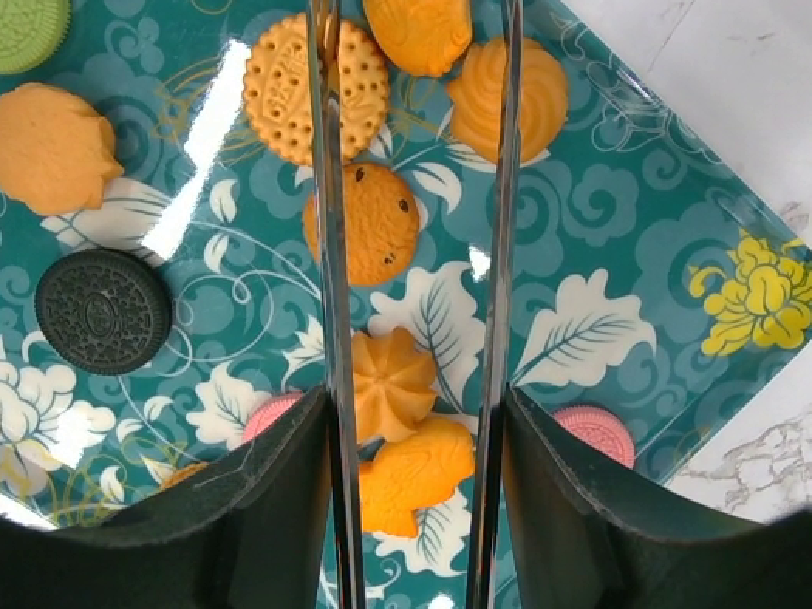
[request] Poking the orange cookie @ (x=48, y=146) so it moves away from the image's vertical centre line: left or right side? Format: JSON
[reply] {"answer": "right"}
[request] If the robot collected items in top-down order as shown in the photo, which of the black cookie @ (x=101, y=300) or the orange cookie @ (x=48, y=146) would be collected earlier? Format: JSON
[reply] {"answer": "the orange cookie"}
